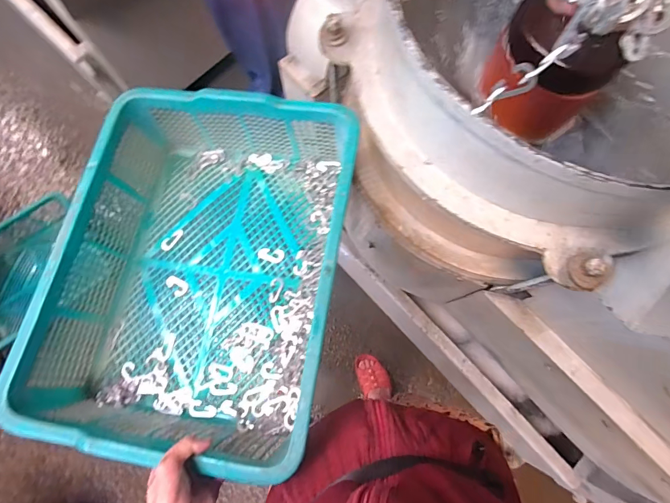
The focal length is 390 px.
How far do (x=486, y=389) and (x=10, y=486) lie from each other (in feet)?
4.874

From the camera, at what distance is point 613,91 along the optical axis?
57.0 centimetres

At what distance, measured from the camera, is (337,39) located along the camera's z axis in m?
0.505

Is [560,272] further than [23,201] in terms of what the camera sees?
No

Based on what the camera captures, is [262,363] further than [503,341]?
No

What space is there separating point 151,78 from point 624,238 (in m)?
1.345

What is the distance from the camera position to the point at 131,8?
1.024 meters

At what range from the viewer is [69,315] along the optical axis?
0.551 m

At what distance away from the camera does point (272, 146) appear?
65.0cm

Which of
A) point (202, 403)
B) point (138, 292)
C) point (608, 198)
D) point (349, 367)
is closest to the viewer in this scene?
point (608, 198)

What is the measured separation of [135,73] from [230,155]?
2.647ft

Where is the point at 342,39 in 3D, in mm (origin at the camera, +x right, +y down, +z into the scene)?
(10, -278, 507)

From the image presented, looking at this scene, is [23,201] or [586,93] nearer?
[586,93]

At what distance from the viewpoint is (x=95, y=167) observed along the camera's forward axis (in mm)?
568

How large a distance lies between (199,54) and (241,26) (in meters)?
0.427

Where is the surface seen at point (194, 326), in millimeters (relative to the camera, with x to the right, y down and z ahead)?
(-210, 113, 596)

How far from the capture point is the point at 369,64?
49.9 centimetres

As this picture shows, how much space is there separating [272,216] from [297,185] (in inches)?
2.61

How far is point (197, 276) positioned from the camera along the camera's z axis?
24.38 inches

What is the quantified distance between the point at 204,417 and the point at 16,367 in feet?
0.764

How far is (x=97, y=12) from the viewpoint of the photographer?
3.286 feet

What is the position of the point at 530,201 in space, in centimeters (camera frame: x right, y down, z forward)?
(21.7, -5.5, 42.4)

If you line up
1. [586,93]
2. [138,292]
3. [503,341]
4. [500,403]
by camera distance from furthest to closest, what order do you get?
[500,403], [503,341], [138,292], [586,93]
